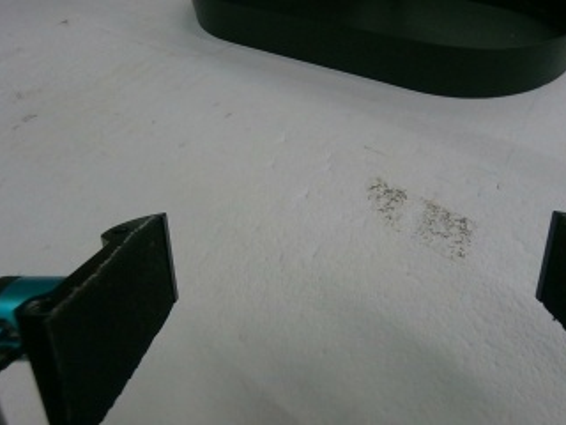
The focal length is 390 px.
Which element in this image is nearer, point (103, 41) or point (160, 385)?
point (160, 385)

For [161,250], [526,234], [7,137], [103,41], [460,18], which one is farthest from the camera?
[103,41]

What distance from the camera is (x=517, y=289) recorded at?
0.441 ft

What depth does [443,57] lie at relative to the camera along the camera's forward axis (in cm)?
19.9

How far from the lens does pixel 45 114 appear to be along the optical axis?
248 millimetres

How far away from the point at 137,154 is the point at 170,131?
0.02m

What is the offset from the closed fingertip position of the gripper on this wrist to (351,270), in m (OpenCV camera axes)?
(0.009, 0.014, 0.038)

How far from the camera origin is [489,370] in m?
0.12

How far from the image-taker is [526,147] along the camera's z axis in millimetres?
181

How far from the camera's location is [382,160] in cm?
18.7

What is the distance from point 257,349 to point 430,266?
0.07m

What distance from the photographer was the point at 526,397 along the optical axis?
0.11m

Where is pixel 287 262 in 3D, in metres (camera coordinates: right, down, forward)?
(0.002, 0.020, 0.155)

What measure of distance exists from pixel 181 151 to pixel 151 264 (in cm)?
13.2

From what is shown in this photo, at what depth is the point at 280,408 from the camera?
120 mm

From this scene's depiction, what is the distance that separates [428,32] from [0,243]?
0.28m

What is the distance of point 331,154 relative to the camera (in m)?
0.19

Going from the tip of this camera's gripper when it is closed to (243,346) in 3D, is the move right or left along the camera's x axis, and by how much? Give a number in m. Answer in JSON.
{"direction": "left", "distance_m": 0.032}

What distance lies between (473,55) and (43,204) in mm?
228

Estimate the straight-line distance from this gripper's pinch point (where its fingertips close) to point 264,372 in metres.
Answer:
0.05

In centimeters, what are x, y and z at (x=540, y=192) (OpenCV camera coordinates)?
(11.5, -0.9, 16.2)

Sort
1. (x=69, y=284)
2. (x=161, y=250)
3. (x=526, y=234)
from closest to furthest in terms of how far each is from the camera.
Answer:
(x=69, y=284) < (x=161, y=250) < (x=526, y=234)

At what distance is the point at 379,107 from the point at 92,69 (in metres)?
0.20

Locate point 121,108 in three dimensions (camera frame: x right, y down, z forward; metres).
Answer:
(-0.098, -0.063, 0.241)

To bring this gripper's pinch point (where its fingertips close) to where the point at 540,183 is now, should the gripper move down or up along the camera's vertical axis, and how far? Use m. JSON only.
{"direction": "up", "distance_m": 0.022}

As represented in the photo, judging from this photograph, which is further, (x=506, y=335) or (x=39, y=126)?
(x=39, y=126)

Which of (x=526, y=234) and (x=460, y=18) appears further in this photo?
(x=460, y=18)
